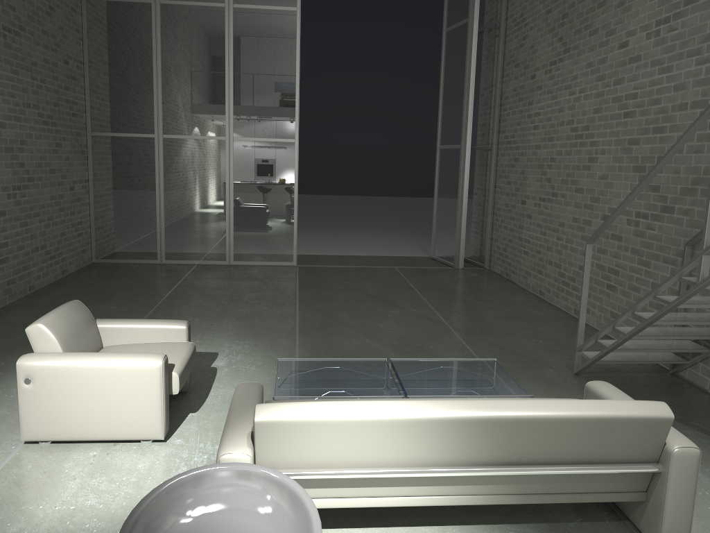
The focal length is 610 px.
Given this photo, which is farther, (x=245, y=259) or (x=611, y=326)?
(x=245, y=259)

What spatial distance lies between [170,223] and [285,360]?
5981 millimetres

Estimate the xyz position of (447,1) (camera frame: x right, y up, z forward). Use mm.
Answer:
(1579, 4524, 10488)

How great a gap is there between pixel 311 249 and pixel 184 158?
329 cm

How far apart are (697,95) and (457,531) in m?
4.12

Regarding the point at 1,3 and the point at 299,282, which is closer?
the point at 1,3

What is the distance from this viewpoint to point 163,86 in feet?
31.0

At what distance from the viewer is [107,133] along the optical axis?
947 centimetres

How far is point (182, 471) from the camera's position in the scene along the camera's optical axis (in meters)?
3.38

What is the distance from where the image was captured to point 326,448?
8.43ft

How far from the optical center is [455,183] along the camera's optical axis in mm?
10295

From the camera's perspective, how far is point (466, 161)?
33.0 feet

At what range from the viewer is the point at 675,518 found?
2.72 m

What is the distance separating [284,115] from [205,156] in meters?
1.40

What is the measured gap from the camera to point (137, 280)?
8.55 metres

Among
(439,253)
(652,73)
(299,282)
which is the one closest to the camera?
(652,73)

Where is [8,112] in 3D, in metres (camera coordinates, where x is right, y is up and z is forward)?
(-3.89, 1.72, 6.90)

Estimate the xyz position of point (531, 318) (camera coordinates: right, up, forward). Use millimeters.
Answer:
(2022, -600, 7046)

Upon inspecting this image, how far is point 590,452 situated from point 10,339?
5.15 metres

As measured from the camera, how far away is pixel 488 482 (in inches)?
108

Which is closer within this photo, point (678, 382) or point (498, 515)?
point (498, 515)

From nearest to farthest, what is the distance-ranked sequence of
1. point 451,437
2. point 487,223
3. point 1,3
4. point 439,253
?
point 451,437 < point 1,3 < point 487,223 < point 439,253

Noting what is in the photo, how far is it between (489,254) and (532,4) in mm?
3875
